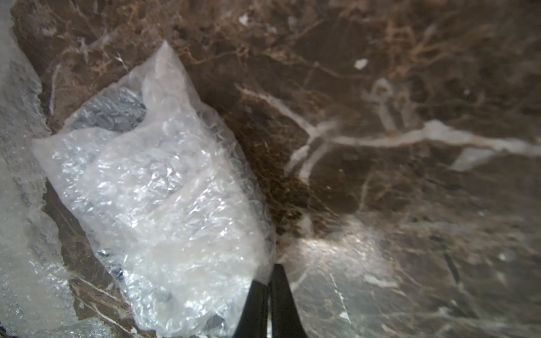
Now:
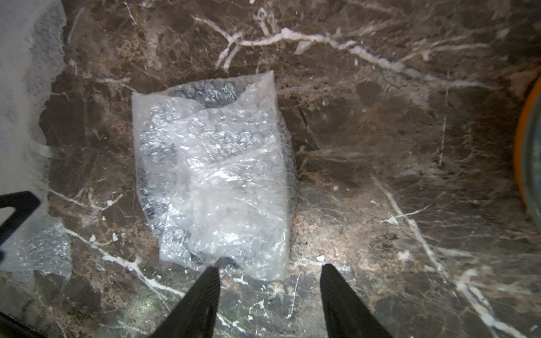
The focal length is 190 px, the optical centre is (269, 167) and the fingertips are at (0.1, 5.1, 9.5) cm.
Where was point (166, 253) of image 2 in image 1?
out of view
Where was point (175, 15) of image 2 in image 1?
[205, 82]
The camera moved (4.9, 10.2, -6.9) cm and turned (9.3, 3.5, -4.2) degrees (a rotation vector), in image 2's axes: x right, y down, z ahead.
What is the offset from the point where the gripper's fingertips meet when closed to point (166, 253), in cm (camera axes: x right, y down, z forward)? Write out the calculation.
Same point in image 1: out of view, so can't triangulate
Depth by eye ≈ 17.0 cm
Right of the camera ≈ -9.2 cm
Down from the camera ≈ 7.2 cm
Offset = (right, down, depth) − fingertips = (-9.2, 7.2, 17.0) − (0.1, 5.1, 9.5) = (-9.3, 2.1, 7.5) cm
Would the fingertips close on that exact spot? no
